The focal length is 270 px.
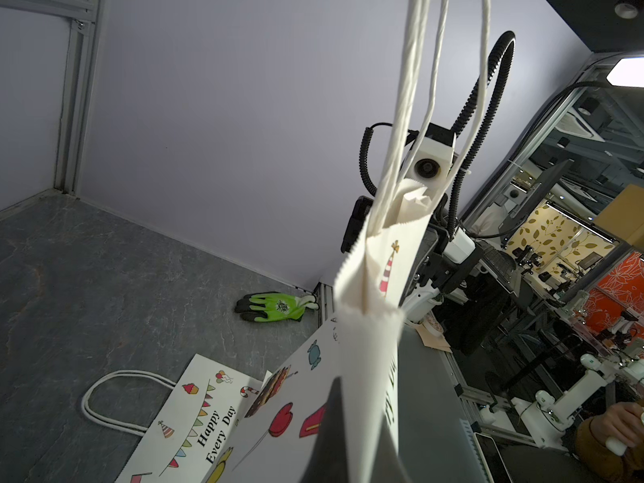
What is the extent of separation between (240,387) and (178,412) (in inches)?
4.32

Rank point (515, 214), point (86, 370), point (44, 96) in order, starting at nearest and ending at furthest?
point (86, 370) → point (44, 96) → point (515, 214)

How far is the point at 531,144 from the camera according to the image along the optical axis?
68.9cm

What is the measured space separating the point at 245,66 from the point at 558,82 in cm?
77.6

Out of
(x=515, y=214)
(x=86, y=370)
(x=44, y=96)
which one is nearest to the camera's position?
(x=86, y=370)

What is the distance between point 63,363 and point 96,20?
608mm

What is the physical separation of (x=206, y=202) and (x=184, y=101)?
0.231 metres

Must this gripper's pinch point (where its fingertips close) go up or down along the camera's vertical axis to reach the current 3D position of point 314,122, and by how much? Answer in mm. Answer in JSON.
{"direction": "up", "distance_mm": 327}

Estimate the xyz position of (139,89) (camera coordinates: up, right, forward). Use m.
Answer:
(0.321, -0.407, 0.647)

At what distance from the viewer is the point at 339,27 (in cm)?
58.9

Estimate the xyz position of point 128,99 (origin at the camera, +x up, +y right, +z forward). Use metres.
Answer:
(0.303, -0.436, 0.656)

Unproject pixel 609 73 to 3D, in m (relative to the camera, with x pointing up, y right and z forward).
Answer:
(0.347, 0.635, 0.535)

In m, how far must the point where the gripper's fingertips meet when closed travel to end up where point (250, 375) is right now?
0.554

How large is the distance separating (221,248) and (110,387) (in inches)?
16.40

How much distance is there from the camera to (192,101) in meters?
0.657

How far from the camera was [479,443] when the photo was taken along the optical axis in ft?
2.366

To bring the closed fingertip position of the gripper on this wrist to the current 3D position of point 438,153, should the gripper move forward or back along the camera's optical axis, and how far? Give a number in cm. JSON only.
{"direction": "forward", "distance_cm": 9.2}

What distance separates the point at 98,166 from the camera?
72.1 centimetres

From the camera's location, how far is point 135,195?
752 millimetres

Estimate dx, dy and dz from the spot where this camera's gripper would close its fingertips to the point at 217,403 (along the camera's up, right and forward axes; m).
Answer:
(-0.223, -0.195, 0.416)

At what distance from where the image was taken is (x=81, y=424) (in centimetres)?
41.7

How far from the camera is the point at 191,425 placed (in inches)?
18.46

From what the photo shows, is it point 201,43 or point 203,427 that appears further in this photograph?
point 201,43

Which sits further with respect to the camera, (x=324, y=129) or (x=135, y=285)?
(x=324, y=129)

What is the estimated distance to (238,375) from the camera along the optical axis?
0.567 m

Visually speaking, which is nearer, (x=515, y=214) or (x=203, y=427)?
(x=203, y=427)

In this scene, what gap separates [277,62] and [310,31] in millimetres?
95
